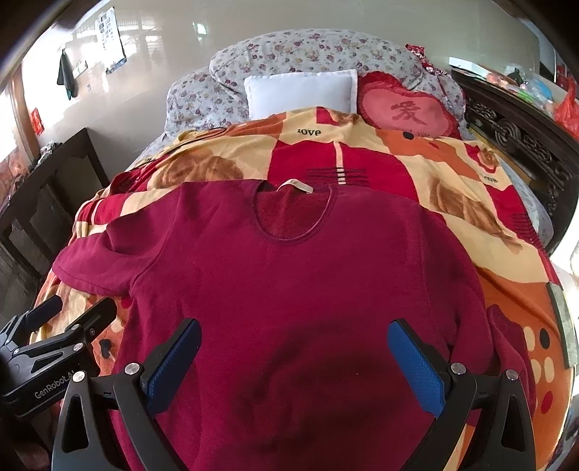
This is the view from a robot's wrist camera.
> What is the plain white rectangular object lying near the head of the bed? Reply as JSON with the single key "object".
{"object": "pillow"}
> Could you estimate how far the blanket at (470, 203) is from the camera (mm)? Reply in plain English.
The distance between the lens and the blanket at (470, 203) is 319 mm.
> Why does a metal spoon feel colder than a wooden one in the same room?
Metal conducts heat away from your hand faster than wood does.
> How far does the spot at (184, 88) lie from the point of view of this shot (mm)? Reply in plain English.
The spot at (184, 88) lies at roughly 654 mm from the camera.
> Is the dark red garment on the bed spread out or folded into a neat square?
Spread out
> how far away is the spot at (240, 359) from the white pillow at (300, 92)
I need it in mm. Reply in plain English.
Measured in 3D, the distance from the white pillow at (300, 92) to the spot at (240, 359) is 762 mm.
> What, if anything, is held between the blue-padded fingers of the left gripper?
The left gripper isn't holding anything between its fingers.
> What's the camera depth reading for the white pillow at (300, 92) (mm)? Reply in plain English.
From the viewpoint of this photo, the white pillow at (300, 92) is 596 mm away.
